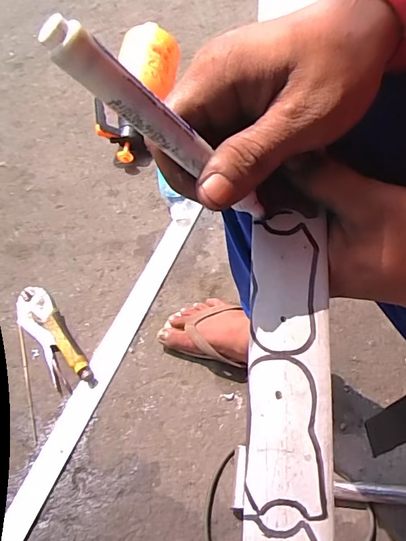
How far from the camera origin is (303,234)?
0.747 feet

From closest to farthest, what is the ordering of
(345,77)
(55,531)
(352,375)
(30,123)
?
1. (345,77)
2. (55,531)
3. (352,375)
4. (30,123)

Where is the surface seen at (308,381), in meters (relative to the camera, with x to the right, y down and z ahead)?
(0.051, 0.054, 0.205)

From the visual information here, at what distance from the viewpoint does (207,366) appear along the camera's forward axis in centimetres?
65.5

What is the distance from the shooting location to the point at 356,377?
0.636 metres

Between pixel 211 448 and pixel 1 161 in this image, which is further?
pixel 1 161

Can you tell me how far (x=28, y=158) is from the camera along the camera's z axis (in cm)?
93.7

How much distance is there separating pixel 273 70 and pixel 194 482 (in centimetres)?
53.4

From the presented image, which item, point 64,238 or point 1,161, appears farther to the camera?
point 1,161

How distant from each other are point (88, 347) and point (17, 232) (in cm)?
29.4

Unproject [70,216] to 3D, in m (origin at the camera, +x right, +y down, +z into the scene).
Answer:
(-0.262, -0.108, 0.840)

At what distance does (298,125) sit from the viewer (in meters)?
0.177

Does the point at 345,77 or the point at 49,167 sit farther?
the point at 49,167

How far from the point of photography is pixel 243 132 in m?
0.182

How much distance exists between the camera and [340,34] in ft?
0.592

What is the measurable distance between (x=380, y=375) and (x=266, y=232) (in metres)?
0.498

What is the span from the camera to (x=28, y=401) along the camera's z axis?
63.3cm

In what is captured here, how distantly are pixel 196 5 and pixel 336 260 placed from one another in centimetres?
135.0

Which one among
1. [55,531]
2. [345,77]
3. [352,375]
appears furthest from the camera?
[352,375]

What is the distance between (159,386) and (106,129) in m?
0.546

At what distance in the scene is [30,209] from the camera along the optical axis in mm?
845

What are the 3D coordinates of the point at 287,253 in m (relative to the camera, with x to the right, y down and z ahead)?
(0.045, -0.009, 0.224)
